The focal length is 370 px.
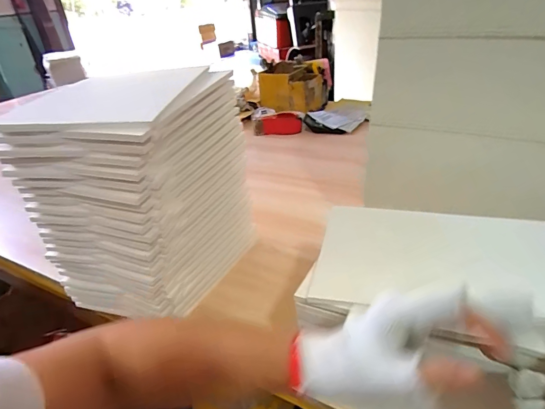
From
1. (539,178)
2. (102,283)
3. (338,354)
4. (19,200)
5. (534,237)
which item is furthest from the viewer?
(19,200)

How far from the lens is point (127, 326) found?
1.082ft

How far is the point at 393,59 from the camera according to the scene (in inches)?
19.45

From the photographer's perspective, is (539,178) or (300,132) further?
(300,132)

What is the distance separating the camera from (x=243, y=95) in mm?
1394

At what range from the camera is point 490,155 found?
1.634ft

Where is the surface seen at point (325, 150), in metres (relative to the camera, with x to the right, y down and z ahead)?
(0.158, -0.162, 1.095)

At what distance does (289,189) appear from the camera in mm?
900

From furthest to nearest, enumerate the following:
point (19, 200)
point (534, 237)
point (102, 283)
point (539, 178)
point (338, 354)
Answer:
point (19, 200) > point (102, 283) > point (539, 178) > point (534, 237) > point (338, 354)

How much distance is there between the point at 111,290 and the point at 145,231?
0.545ft

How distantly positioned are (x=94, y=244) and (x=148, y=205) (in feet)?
0.394

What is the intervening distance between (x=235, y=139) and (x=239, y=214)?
0.135m

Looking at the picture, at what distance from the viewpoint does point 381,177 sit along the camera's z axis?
0.582 m

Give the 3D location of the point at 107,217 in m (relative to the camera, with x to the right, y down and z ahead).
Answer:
(-0.199, 0.016, 0.441)

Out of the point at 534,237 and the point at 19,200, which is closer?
the point at 534,237

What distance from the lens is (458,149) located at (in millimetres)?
519

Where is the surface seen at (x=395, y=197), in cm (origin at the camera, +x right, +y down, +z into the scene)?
(19.6, -1.2, 58.3)

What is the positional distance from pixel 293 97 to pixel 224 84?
2.715 feet

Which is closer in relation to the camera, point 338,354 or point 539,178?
point 338,354

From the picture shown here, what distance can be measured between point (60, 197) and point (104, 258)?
0.100 metres

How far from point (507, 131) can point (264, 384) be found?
1.428 feet

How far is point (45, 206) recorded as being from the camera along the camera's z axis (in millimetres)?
464

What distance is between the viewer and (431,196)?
0.558m
